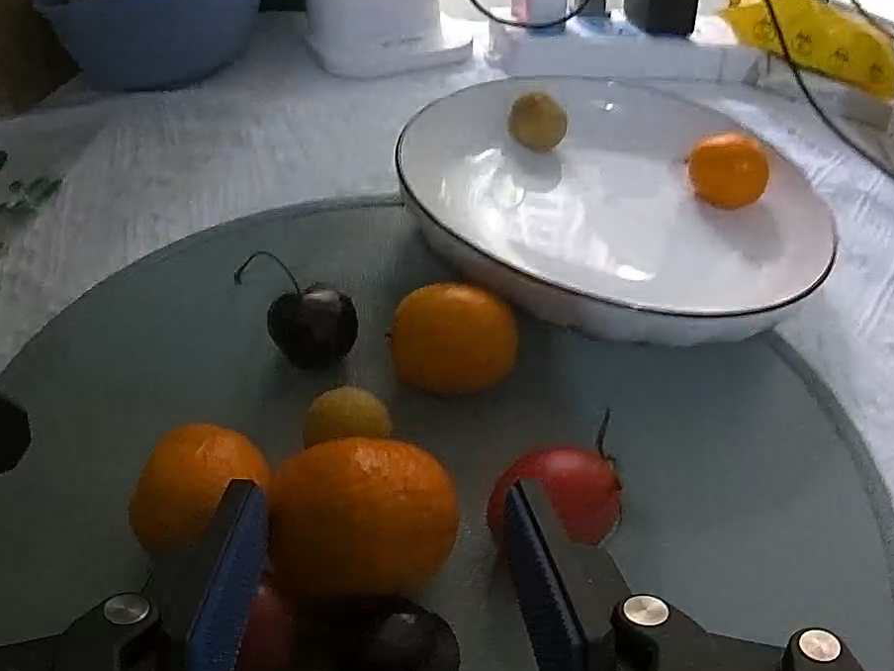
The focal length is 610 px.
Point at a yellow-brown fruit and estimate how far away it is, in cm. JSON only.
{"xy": [537, 119], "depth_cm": 25.4}
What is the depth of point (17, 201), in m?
0.285
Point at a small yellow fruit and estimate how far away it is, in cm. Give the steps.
Location: (344, 417)
Endpoints: (304, 418), (387, 409)
Apparent span = sqrt((387 - 304)**2 + (418 - 409)**2) = 83 px
True span ~ 2.2 cm
Distance from the camera = focal length * true span / apparent span = 610 * 2.2 / 83 = 16.2 cm
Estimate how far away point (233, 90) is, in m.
0.349
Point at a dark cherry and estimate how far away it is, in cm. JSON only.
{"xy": [398, 655], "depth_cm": 11.0}
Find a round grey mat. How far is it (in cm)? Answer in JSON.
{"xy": [738, 478], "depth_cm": 15.3}
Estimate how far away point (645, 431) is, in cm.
16.8
